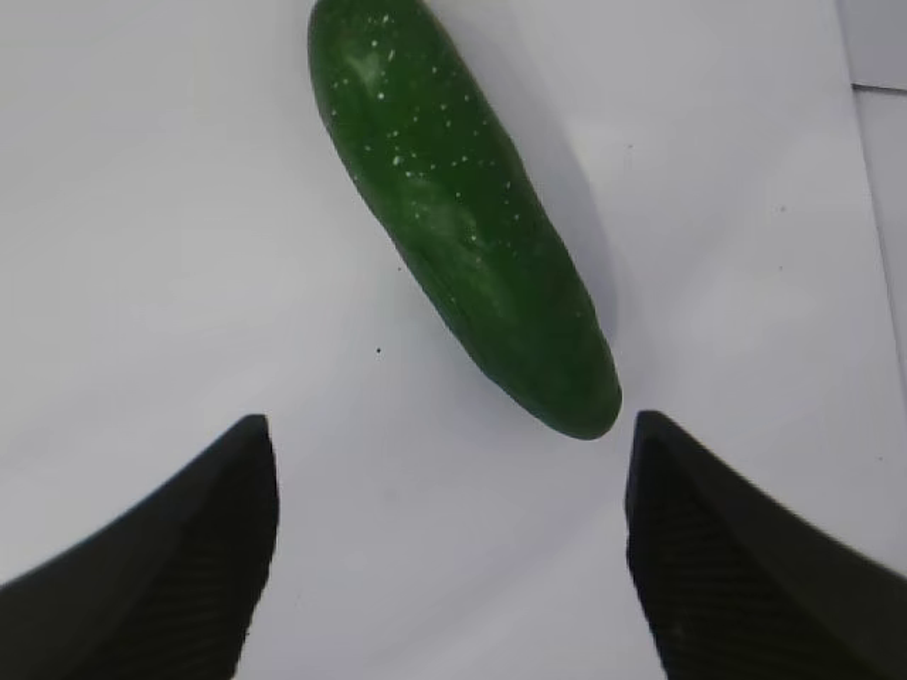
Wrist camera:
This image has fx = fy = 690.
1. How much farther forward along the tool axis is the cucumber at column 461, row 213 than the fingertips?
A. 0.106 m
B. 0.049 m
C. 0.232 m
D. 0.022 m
A. 0.106 m
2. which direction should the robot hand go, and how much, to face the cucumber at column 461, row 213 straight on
Right by 0.005 m / up by 0.014 m.
